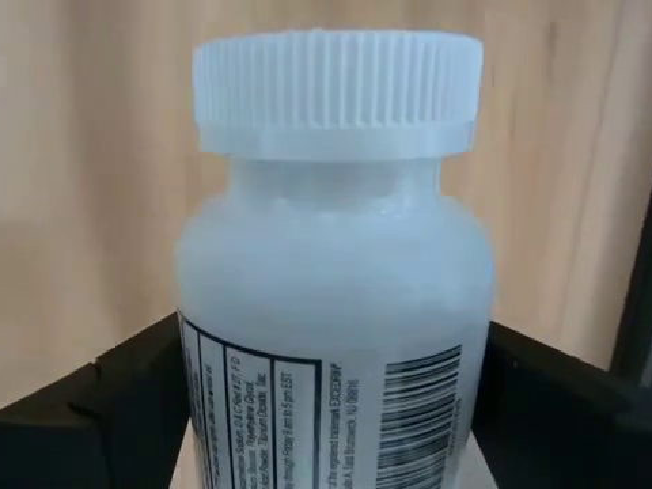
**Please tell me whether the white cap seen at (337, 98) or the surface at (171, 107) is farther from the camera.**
the surface at (171, 107)

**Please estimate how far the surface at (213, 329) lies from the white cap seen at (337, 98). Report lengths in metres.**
0.041 metres

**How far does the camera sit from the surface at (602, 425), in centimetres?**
6.3 centimetres

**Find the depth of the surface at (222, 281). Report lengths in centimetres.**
7.1 centimetres

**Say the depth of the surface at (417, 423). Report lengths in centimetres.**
7.6 centimetres

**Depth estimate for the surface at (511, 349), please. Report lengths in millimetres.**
84 millimetres

